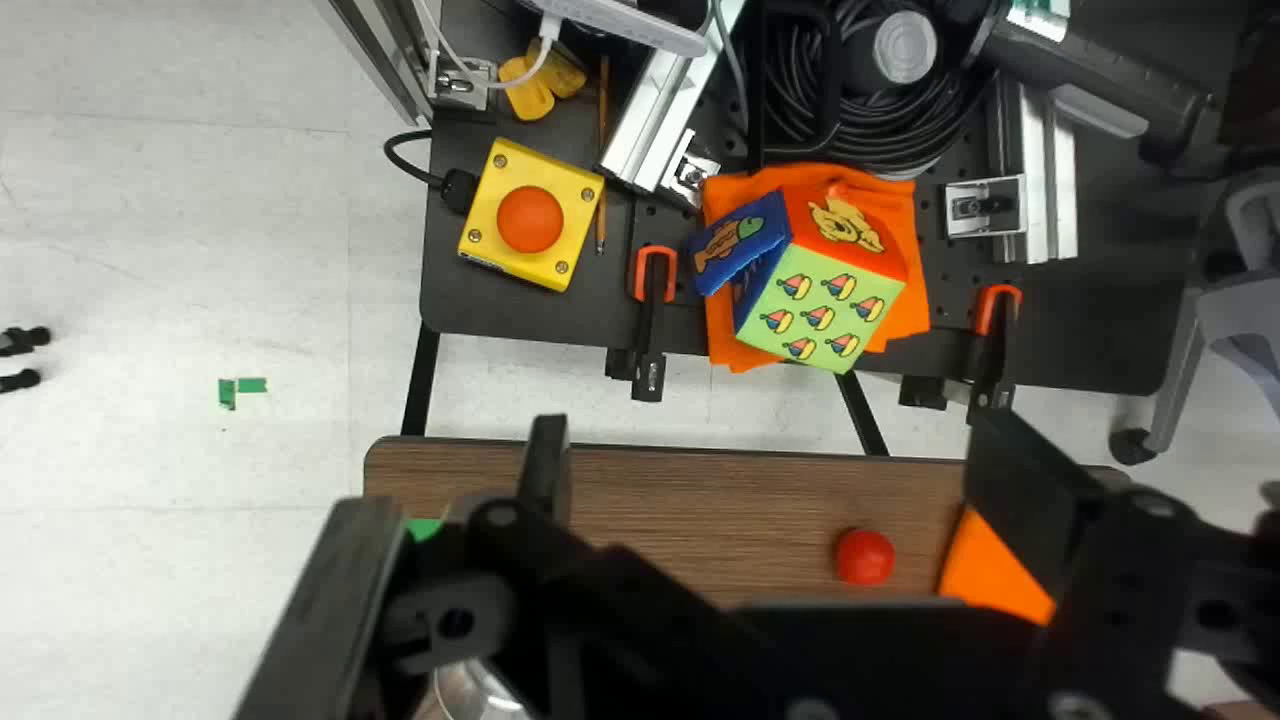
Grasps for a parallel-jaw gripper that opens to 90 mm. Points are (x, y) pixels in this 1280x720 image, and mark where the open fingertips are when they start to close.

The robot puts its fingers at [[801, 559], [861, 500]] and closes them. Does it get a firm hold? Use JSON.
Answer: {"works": false, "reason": "misses"}

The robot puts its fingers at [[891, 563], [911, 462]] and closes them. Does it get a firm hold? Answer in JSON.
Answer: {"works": false, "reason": "slips"}

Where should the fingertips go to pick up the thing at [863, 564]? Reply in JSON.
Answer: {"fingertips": [[830, 584], [886, 522]]}

